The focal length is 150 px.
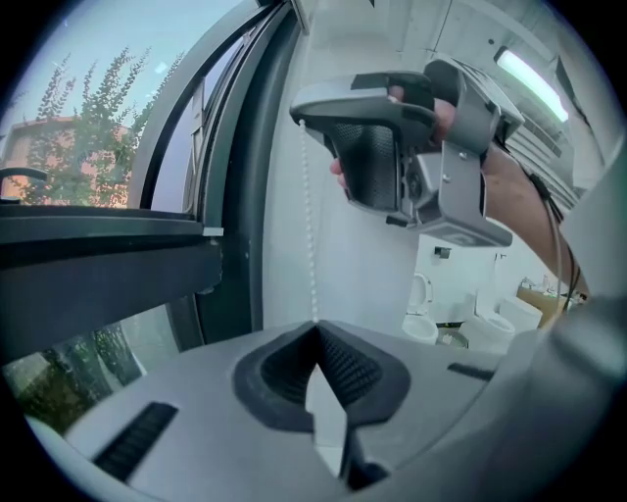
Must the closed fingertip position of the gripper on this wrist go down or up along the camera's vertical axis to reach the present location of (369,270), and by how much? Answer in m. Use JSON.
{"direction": "up", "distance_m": 0.025}

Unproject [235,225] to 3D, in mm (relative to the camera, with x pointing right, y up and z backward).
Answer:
(-111, 34, -195)

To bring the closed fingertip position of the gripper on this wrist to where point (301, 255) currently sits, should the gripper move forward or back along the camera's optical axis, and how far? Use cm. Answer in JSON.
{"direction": "forward", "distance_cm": 10.9}

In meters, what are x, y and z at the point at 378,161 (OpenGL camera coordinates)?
(0.055, 0.076, -0.109)

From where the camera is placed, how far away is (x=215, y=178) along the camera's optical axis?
6.20 inches

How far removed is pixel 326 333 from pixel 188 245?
0.595 feet

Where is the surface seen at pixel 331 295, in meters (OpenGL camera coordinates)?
(0.027, -0.068, -0.215)

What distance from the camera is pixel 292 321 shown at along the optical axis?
231mm

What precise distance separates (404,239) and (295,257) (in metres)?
0.158

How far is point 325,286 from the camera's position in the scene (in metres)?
0.216

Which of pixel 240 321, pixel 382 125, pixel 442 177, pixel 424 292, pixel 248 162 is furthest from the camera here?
pixel 424 292

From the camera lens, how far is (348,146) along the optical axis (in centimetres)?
11.2

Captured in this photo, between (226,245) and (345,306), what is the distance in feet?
0.653

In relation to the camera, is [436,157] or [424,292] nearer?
[436,157]

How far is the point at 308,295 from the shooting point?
8.76 inches

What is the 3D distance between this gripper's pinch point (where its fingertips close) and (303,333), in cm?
2.7

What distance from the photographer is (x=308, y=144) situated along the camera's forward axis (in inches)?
7.87

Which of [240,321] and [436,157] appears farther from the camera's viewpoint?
[240,321]

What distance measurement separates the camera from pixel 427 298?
125.5 centimetres

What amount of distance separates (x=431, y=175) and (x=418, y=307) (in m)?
1.687

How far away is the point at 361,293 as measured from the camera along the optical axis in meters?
0.205

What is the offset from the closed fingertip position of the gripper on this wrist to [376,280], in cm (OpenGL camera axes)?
(8.1, 0.9, -8.9)

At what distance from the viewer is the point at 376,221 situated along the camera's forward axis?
0.190 metres

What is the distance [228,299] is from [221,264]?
2.28 inches

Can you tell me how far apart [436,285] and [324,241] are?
191.6cm

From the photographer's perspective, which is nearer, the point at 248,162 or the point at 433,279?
the point at 248,162

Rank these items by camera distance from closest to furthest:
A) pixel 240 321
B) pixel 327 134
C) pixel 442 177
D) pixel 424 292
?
1. pixel 442 177
2. pixel 327 134
3. pixel 240 321
4. pixel 424 292
